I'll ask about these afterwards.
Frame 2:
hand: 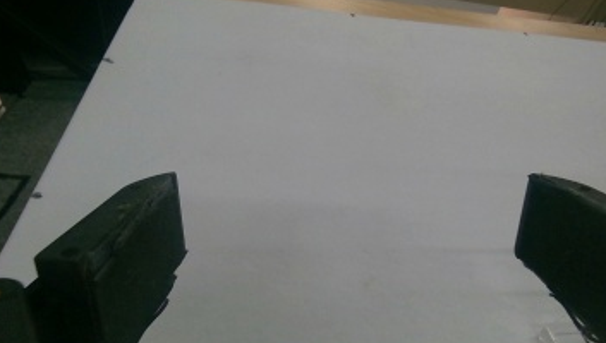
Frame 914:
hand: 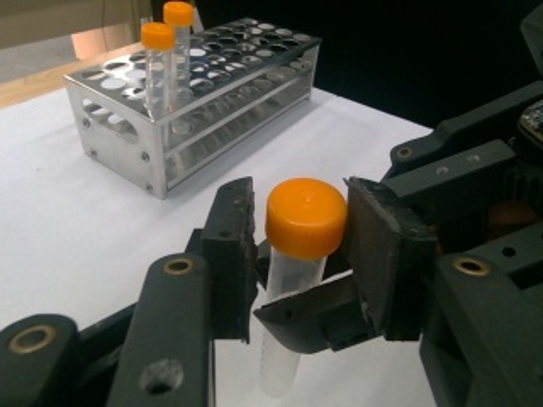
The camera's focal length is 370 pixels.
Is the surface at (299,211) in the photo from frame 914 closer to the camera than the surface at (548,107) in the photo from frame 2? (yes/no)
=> Yes
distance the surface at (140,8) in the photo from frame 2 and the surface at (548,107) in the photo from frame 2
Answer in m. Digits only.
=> 0.355
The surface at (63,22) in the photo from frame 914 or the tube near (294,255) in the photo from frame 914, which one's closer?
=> tube near (294,255) in the photo from frame 914
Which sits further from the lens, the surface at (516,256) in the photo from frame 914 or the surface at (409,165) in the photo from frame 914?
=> surface at (409,165) in the photo from frame 914
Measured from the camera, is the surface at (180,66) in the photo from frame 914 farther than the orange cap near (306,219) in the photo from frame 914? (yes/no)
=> Yes
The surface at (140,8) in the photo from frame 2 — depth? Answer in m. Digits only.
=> 0.325
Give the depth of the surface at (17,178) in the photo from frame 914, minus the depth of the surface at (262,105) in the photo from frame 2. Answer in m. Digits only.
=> 0.049
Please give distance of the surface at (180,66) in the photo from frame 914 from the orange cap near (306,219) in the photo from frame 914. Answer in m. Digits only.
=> 0.228
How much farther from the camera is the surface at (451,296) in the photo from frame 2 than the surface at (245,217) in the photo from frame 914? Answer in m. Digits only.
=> 0.082
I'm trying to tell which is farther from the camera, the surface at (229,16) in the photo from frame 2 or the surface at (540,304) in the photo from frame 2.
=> surface at (229,16) in the photo from frame 2
